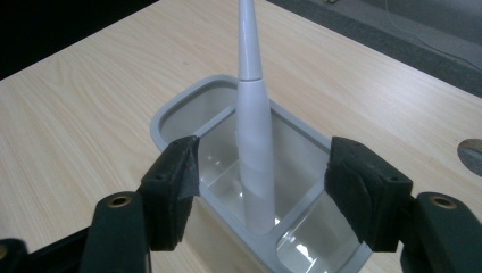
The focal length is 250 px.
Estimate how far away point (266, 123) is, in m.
0.16
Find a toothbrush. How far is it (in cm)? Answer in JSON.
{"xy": [252, 137], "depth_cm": 15.9}
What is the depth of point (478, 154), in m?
0.28
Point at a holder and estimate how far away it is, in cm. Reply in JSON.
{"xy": [188, 107], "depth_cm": 18.3}
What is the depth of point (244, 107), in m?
0.15
